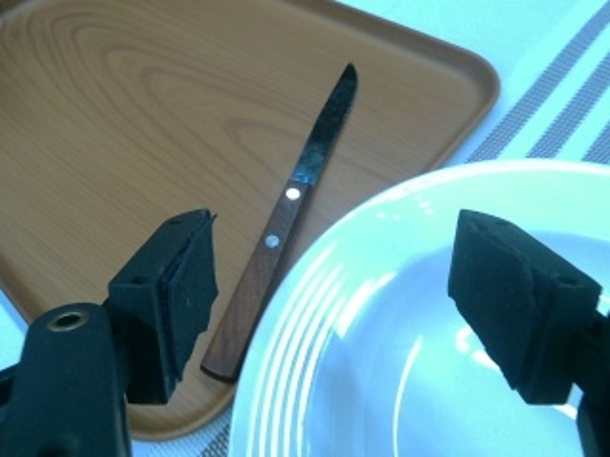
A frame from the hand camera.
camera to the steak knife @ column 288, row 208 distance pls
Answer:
20.3 cm
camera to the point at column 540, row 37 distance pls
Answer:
26.7 cm
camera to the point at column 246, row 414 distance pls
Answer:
12.7 cm
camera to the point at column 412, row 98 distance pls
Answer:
24.3 cm
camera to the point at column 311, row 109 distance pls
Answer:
24.5 cm
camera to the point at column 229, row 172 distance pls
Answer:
22.4 cm
